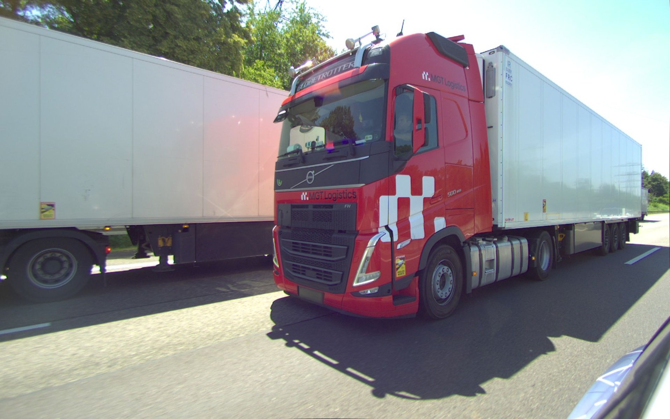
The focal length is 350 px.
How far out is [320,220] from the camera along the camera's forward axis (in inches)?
209

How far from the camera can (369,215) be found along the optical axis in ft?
14.6

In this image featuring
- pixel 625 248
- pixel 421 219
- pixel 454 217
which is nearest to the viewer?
pixel 421 219

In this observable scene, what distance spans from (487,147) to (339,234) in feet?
8.97

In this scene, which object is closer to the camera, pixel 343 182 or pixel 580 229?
pixel 343 182

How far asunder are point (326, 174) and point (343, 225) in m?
0.79

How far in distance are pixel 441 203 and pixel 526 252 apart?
2.98m

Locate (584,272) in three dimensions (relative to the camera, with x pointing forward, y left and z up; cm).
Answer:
(746, -547, -140)

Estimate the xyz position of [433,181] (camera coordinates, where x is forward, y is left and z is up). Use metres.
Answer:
(4.44, -1.31, 0.30)

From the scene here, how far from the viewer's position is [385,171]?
426 cm

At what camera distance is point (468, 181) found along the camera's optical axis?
16.6ft

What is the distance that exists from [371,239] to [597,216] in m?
8.31

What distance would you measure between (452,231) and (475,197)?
85 centimetres

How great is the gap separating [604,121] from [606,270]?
4.46m

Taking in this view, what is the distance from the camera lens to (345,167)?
15.9 feet

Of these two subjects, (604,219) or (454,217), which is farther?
(604,219)

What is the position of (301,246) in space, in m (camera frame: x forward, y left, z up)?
(5.75, 0.49, -0.66)

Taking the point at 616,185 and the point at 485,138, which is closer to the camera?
the point at 485,138

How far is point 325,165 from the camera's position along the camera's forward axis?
5233mm

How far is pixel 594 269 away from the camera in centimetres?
797

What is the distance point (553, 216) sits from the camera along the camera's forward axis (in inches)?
283

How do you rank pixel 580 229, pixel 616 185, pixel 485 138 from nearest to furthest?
pixel 485 138 → pixel 580 229 → pixel 616 185

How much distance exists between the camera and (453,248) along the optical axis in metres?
4.69
